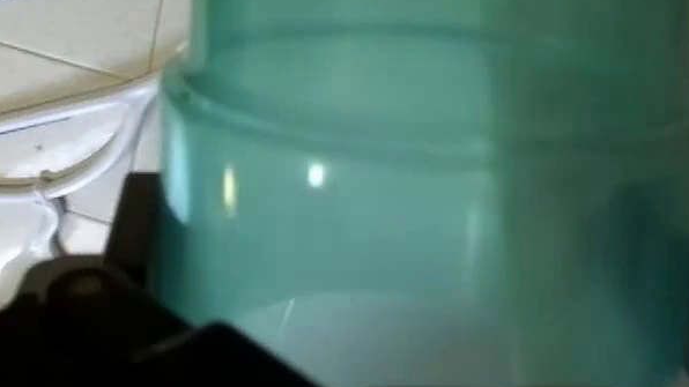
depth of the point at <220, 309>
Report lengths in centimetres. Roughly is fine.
Roughly 14 centimetres.
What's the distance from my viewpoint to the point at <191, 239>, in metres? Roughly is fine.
Roughly 0.14 metres.
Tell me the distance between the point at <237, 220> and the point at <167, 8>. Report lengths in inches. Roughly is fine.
Roughly 11 inches.
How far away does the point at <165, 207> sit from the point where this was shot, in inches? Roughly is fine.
Roughly 6 inches.
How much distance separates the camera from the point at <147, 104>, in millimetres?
Roughly 435 millimetres.
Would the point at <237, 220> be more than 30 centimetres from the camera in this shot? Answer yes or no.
No.
